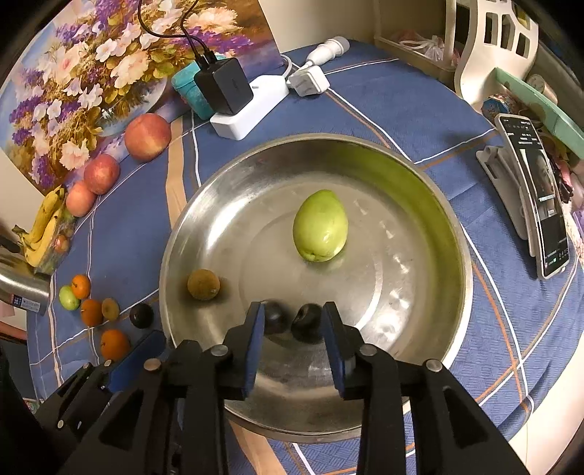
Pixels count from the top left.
Q1. I need the width of the green fruit at (321, 225).
A1. About 1.5 inches.

Q2. Work out whether the power strip at (268, 90) or the green fruit at (321, 225) is the more distant one.
A2. The power strip.

